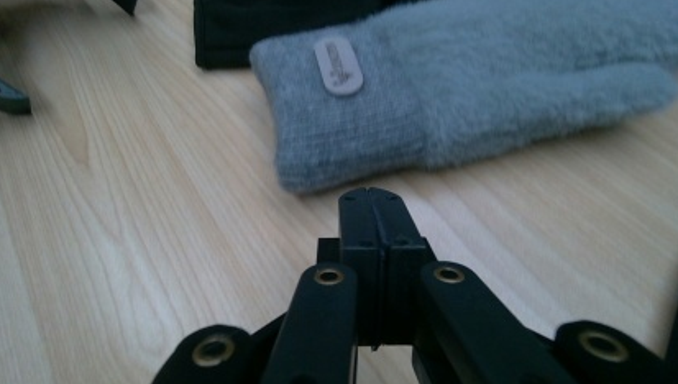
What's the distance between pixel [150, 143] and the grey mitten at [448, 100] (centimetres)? about 14.6 centimeters
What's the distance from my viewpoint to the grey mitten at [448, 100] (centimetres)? about 15.1 centimeters
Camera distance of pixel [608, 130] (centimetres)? about 17.2 centimeters
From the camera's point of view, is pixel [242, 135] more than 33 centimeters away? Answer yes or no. no
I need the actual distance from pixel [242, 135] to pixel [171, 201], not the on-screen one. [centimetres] about 4.7 centimeters
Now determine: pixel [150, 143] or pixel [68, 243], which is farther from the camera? pixel [150, 143]
